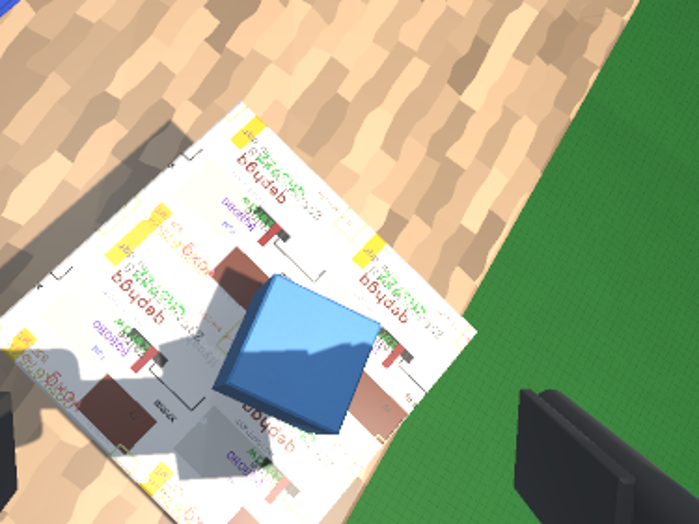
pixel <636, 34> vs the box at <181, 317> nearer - The box at <181, 317>.
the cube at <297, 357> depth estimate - 0.168 m.
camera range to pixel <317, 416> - 0.167 m.
